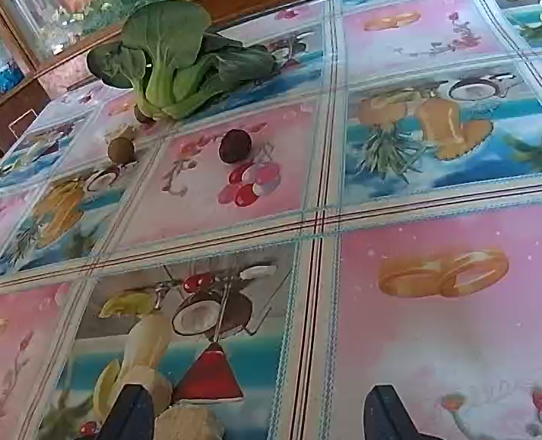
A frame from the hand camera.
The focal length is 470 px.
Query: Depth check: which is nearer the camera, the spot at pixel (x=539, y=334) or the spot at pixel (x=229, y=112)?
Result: That would be the spot at pixel (x=539, y=334).
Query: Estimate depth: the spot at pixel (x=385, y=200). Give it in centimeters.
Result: Estimated at 22.3 cm.
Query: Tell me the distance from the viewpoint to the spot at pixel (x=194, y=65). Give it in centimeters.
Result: About 37.4 cm from the camera.
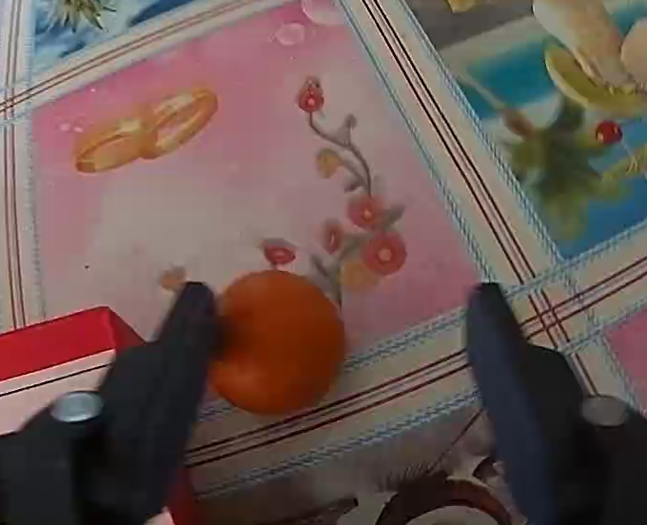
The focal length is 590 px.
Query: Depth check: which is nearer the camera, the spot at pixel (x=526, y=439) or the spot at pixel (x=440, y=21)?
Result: That would be the spot at pixel (x=526, y=439).
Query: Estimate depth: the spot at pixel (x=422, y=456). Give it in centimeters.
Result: Estimated at 13.6 cm.
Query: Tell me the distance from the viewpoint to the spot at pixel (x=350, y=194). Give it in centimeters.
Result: About 16.6 cm from the camera.
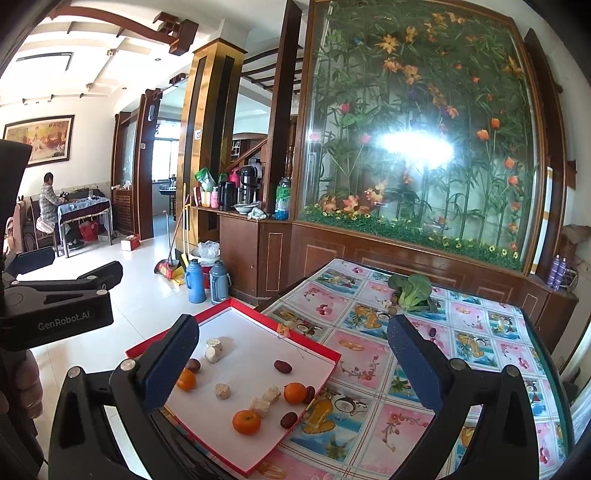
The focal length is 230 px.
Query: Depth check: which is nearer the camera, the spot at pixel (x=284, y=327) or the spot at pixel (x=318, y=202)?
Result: That would be the spot at pixel (x=284, y=327).
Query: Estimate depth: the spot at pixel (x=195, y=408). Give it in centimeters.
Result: Estimated at 23.5 cm.
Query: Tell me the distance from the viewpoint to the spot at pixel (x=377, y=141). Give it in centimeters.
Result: About 131.3 cm from the camera.
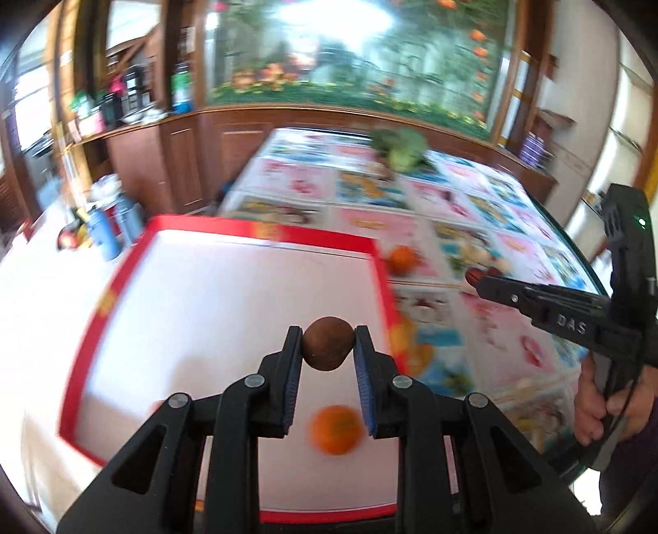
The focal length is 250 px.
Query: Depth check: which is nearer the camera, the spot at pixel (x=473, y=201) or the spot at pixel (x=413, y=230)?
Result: That would be the spot at pixel (x=413, y=230).
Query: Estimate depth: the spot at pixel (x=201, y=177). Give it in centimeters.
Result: Estimated at 132.2 cm.
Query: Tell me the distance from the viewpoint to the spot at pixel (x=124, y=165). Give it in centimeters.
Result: About 105.3 cm from the camera.
